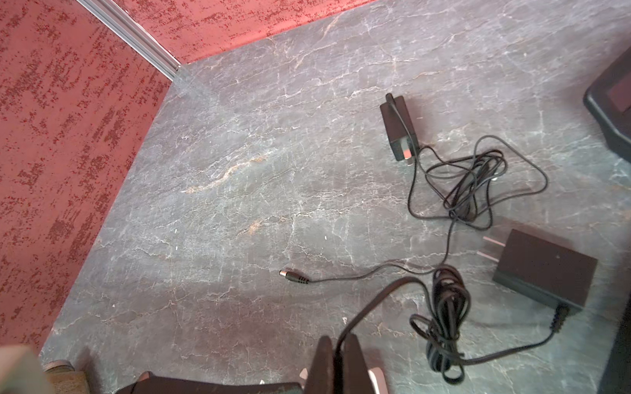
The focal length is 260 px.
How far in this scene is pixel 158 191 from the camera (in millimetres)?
491

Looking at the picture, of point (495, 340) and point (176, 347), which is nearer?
point (495, 340)

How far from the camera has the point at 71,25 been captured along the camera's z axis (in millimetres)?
554

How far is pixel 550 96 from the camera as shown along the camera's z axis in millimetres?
224

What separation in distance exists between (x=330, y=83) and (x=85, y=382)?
51.5cm

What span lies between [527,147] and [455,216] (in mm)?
84

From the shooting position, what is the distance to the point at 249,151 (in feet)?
1.34

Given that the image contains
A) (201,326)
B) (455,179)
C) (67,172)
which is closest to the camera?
(455,179)

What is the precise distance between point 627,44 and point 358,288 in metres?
0.31

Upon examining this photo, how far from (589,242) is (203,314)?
15.08 inches

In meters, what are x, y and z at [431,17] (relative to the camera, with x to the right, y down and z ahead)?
(0.150, -0.216, 0.330)

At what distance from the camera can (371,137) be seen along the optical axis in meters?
0.31

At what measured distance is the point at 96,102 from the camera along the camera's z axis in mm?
590

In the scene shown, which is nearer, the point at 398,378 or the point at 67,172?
the point at 398,378

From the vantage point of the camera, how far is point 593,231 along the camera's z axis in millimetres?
176

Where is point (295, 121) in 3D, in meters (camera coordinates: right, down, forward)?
(-0.028, -0.102, 0.383)

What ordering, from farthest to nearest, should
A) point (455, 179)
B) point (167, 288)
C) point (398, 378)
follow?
point (167, 288) > point (455, 179) > point (398, 378)

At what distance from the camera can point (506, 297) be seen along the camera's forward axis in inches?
7.41

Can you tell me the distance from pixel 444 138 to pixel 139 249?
48.0 centimetres

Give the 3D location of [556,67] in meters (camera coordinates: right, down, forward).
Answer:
(0.226, -0.113, 0.230)

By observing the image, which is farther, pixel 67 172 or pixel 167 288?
pixel 67 172

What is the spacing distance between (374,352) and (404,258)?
8.0 cm

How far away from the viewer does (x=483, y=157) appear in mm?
229
